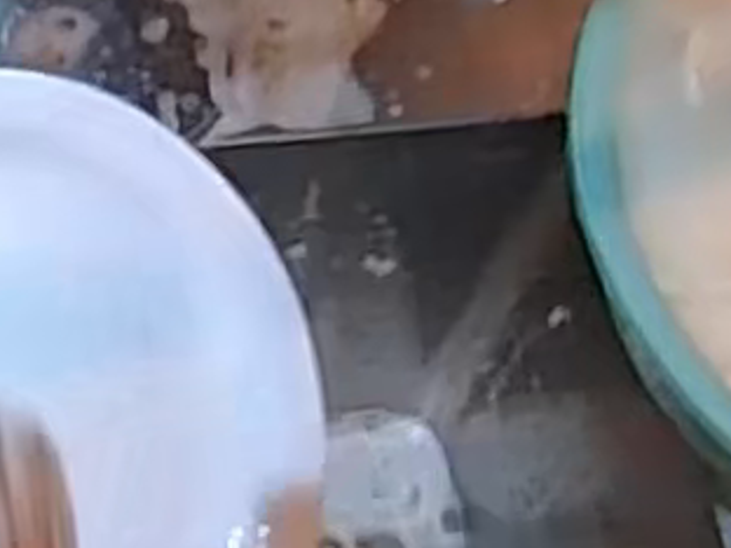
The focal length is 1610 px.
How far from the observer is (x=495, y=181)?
2.702 feet

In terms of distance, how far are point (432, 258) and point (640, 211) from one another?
0.864 feet

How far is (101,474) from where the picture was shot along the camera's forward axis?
502mm

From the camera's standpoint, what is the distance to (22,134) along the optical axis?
0.48 meters

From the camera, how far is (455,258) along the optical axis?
2.773ft

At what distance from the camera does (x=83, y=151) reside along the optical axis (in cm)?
48.8

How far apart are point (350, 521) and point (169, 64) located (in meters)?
0.38

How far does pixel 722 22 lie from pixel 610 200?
0.09 metres

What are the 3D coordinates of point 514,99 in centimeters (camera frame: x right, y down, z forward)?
(6.4, -7.6, 72.2)

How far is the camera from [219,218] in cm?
51.4

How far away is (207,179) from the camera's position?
51.1cm

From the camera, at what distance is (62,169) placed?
0.48m

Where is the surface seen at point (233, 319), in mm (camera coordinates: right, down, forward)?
(-43, 15, 521)

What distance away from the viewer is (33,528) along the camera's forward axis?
1.403 ft

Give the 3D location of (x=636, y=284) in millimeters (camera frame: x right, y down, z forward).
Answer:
(91, 4, 568)
